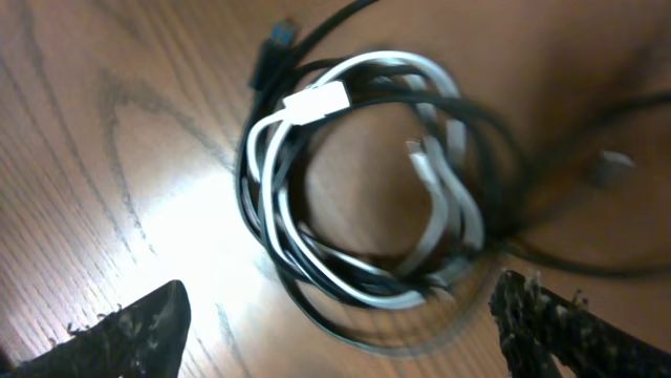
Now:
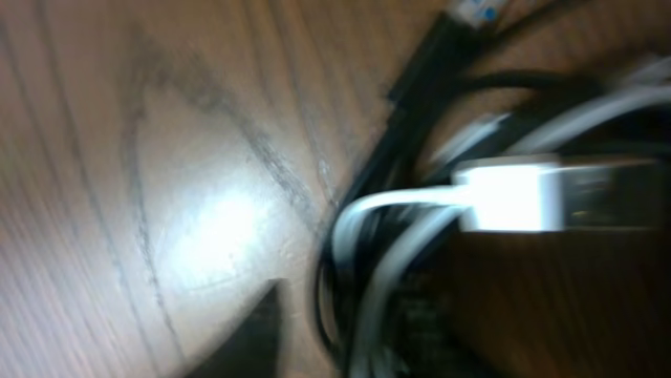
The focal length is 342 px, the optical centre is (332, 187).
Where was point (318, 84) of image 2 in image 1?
[214, 86]
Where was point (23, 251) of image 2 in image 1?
[44, 227]
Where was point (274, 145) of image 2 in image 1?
[197, 124]
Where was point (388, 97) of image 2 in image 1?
[249, 85]
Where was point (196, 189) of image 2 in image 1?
[155, 159]
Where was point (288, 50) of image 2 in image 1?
[195, 71]
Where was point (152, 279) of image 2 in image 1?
[136, 223]
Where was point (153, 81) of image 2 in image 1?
[119, 100]
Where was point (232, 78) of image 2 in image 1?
[166, 91]
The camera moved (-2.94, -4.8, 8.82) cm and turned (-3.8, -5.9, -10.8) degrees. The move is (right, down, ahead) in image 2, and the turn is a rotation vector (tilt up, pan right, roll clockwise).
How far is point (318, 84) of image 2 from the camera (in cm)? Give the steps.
Same point in image 1: (214, 86)
Lens distortion: small
With the camera's turn undone = (214, 86) rotated by (3.8, 5.9, 10.8) degrees = (272, 47)
Shift in x = 272 - 318 = -46 px
Pixels from centre = 272 - 332 = -60 px
Depth = (focal length * move right - pixels from centre * move ahead) / shift = (342 * (-2.94) - (-60) * 8.82) / (-46) = (-1005.48 - (-529.2)) / (-46) = -476.28 / (-46) = 10.4 cm
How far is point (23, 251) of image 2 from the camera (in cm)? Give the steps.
Same point in image 1: (44, 227)
Lens distortion: small
With the camera's turn undone = (44, 227) rotated by (3.8, 5.9, 10.8) degrees = (99, 155)
Shift in y = 155 - 251 = -96 px
Pixels from centre = 155 - 187 = -32 px
Depth = (focal length * move down - pixels from centre * move ahead) / shift = (342 * (-4.8) - (-32) * 8.82) / (-96) = (-1641.6 - (-282.24)) / (-96) = -1359.36 / (-96) = 14.2 cm
